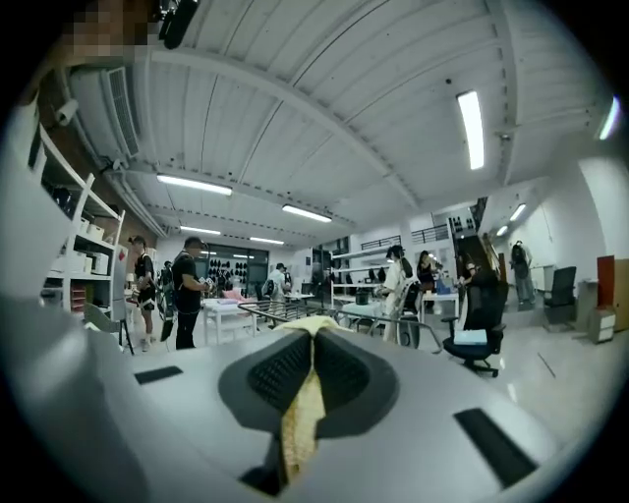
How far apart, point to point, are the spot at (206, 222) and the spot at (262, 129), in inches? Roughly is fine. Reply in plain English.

Going straight from the spot at (206, 222) to the spot at (262, 129) covers 140 in.

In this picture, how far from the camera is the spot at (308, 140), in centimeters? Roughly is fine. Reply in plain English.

The distance between the lens and the spot at (308, 140) is 166 cm.

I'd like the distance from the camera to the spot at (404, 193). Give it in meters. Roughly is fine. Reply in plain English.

In camera coordinates, the spot at (404, 193) has a depth of 2.46 m.

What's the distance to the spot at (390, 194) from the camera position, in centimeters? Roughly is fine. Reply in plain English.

Along the camera's viewing axis, the spot at (390, 194) is 285 cm out.

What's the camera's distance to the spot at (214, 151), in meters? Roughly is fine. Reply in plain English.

The z-distance from the camera to the spot at (214, 151) is 1.62 m.

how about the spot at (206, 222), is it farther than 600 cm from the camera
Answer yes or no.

No

